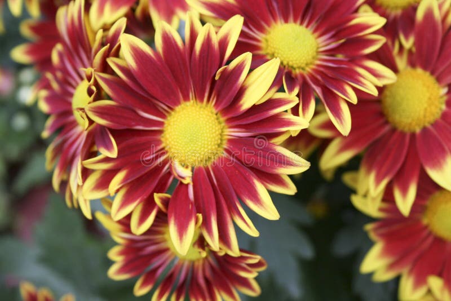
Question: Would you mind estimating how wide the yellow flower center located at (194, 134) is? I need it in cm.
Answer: 1.7 centimetres

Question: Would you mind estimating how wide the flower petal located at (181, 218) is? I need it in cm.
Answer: 0.7 centimetres

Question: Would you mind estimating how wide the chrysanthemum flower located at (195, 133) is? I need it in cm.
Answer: 6.2 centimetres

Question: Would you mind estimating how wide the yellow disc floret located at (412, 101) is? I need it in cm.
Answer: 1.7 centimetres

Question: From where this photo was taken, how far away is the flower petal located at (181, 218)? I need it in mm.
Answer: 188 millimetres

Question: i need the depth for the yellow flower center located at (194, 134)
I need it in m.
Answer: 0.201 metres

